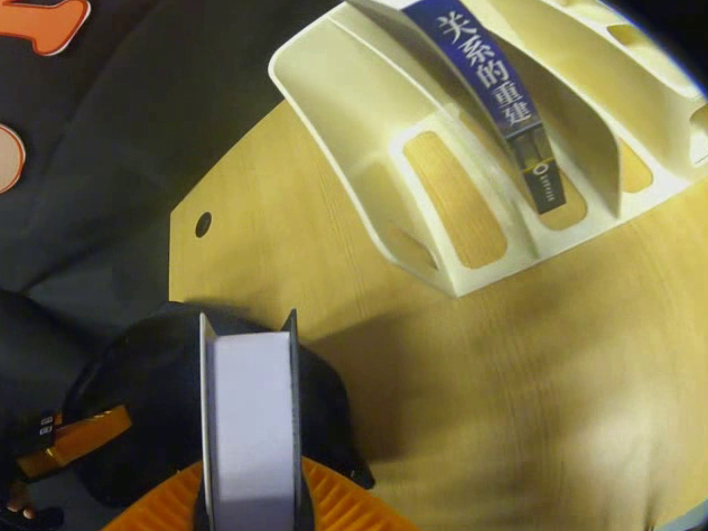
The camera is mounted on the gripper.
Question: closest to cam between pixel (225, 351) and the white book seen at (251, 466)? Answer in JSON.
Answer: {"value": "white book seen at (251, 466)"}

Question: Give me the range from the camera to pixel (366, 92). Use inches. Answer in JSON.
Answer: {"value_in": 13.3}

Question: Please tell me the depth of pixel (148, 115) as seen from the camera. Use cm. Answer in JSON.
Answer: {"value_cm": 49.4}

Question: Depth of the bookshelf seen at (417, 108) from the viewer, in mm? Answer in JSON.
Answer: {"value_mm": 364}

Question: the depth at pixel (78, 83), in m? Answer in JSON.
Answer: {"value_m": 0.366}

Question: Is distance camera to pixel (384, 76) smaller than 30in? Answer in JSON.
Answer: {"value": true}

